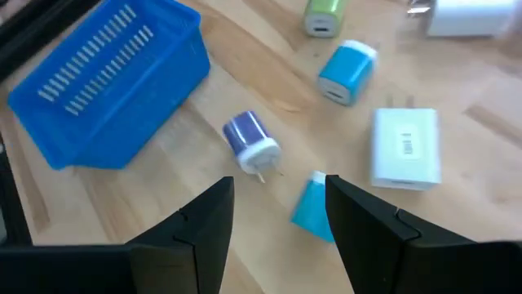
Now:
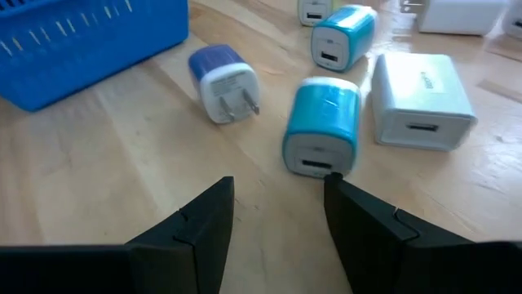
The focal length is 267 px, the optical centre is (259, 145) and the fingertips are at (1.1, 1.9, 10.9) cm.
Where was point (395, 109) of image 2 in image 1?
[378, 178]
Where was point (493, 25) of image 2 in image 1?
[502, 25]
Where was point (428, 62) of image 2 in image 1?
[413, 118]
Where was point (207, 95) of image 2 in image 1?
[245, 167]
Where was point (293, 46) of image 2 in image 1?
[304, 71]
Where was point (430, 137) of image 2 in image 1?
[409, 186]
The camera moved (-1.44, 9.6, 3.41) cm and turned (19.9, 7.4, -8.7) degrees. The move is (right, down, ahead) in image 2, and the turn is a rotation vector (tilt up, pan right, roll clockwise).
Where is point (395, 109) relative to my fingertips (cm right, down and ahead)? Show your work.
Same point in image 1: (378, 178)
Lens distortion: small
Without the rotation = (378, 178) rotated by (-19.9, -7.4, 8.7) degrees = (336, 293)
Disparity in y = 293 - 109 = 184 px
Pixels from centre = 293 - 145 = 148 px
Depth = (focal length * move down - pixels from centre * move ahead) / disparity = (267 * 9.6 - 148 * 3.41) / 184 = (2563.2 - 504.68) / 184 = 2058.52 / 184 = 11.2 cm
Right of the camera = (x - centre x) * depth / focal length = (395 - 259) * 11.2 / 267 = 5.7 cm
Down from the camera = (y - centre y) * depth / focal length = (109 - 145) * 11.2 / 267 = -1.5 cm
Offset = (right, down, depth) - fingertips = (5.7, -1.5, 11.2) - (1.1, 1.9, 10.9) = (4.6, -3.4, 0.3) cm
Between the fingers? no
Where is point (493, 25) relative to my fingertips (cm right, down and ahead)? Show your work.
Same point in image 1: (502, 25)
Lens distortion: small
Without the rotation = (502, 25) rotated by (-19.9, -7.4, 8.7) degrees = (439, 160)
Disparity in y = 160 - 25 = 135 px
Pixels from centre = 160 - 145 = 15 px
Depth = (focal length * move down - pixels from centre * move ahead) / disparity = (267 * 9.6 - 15 * 3.41) / 135 = (2563.2 - 51.15) / 135 = 2512.05 / 135 = 18.6 cm
Right of the camera: about 16.5 cm
Down from the camera: about -8.4 cm
Offset = (right, down, depth) - fingertips = (16.5, -8.4, 18.6) - (1.1, 1.9, 10.9) = (15.4, -10.3, 7.7) cm
Between the fingers? no
